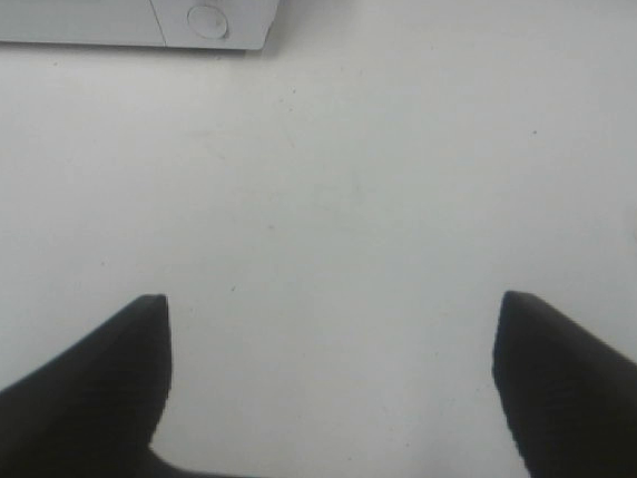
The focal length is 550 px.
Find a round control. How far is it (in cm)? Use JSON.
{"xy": [206, 20], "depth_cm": 48.8}
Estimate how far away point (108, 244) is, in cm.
41.2
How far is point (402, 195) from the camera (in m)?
0.424
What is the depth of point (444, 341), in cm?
35.5
